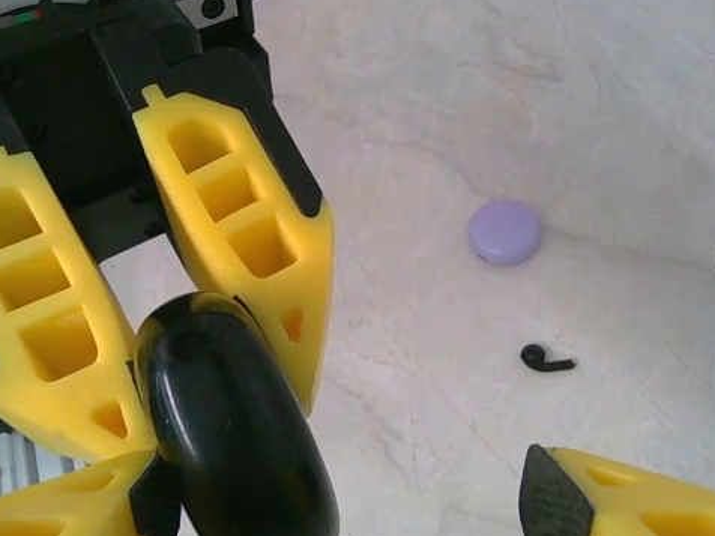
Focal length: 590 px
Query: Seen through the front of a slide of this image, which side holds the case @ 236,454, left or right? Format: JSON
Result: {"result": "left"}
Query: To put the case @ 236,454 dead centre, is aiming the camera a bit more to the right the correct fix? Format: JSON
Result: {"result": "no"}
